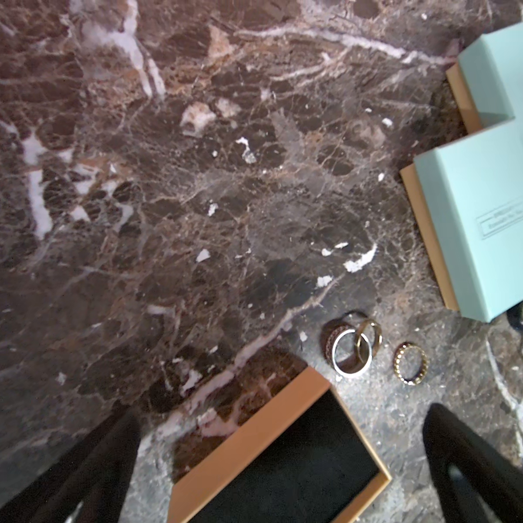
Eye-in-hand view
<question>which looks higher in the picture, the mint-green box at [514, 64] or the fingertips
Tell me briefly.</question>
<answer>In the picture, the mint-green box at [514, 64] appears higher than the fingertips.</answer>
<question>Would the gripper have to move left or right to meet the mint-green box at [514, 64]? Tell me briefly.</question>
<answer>Right, judging by the image.</answer>
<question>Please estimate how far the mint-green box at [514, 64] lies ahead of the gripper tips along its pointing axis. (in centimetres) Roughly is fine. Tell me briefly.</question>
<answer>That'd be 11 centimeters.</answer>
